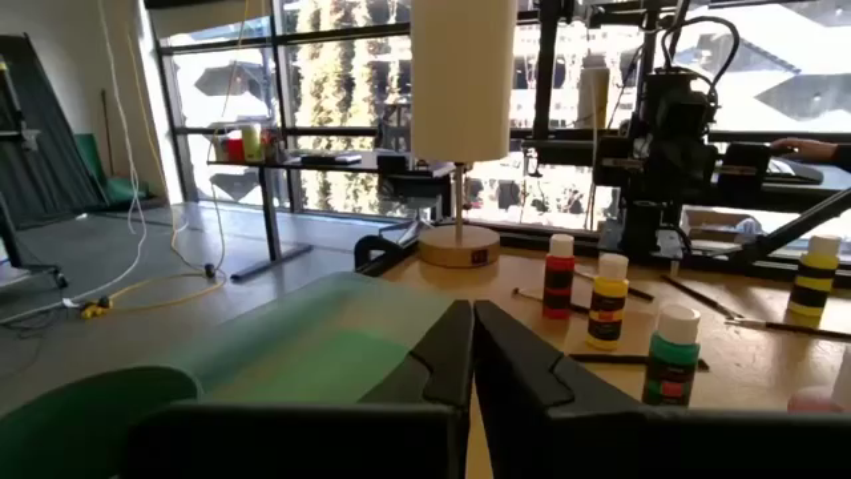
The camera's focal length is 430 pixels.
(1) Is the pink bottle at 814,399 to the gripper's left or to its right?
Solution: From what I can see, right.
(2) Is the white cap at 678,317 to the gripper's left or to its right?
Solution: From what I can see, right.
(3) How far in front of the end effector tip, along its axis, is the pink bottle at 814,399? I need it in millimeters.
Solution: Around 42 millimeters to go.
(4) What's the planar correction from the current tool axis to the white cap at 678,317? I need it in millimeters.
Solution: It's 175 millimeters right and 105 millimeters down in the gripper's frame.
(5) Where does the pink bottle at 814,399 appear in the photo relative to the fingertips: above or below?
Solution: In the photo, the pink bottle at 814,399 is below the fingertips.
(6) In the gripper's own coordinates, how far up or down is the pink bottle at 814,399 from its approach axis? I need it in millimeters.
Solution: It's 60 millimeters down.
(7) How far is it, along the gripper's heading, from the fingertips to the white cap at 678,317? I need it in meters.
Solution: Estimated 0.185 meters.
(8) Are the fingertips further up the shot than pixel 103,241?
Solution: No.
